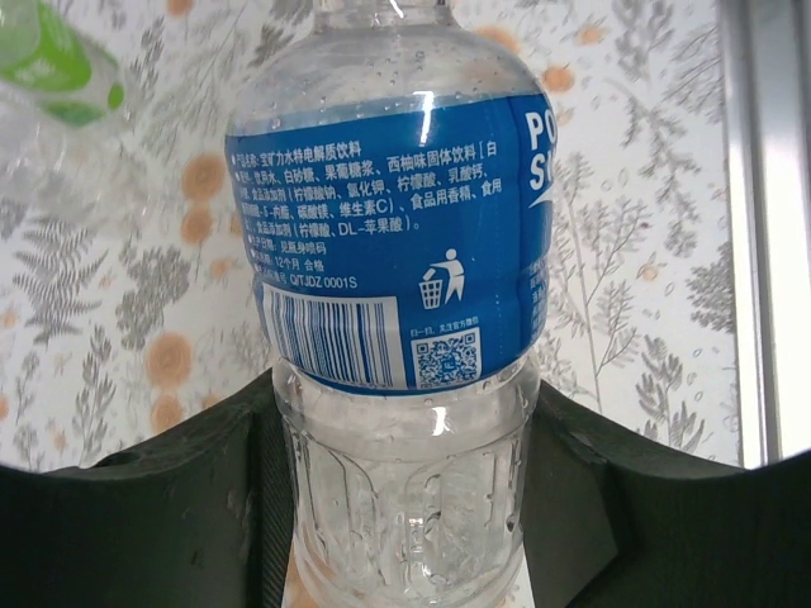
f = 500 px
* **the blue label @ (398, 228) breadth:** 0.051 meters
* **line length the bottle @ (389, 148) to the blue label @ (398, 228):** 0.011 meters
